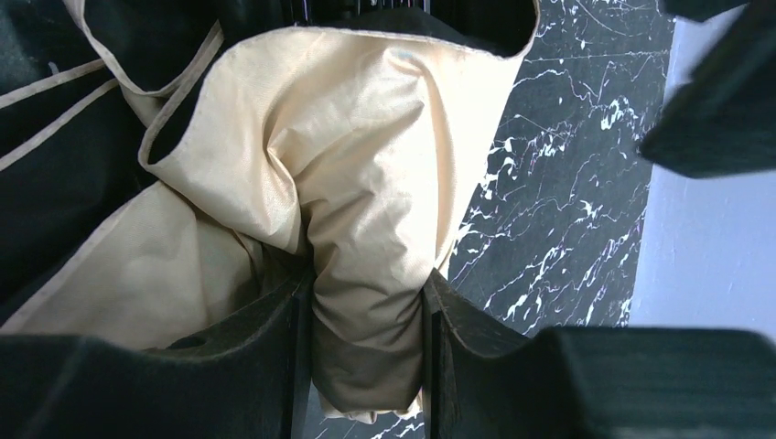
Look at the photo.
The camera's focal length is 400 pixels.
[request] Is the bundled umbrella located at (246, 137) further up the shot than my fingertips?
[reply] yes
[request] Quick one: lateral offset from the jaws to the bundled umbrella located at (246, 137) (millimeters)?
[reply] left 26mm
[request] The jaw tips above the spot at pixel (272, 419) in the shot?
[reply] yes
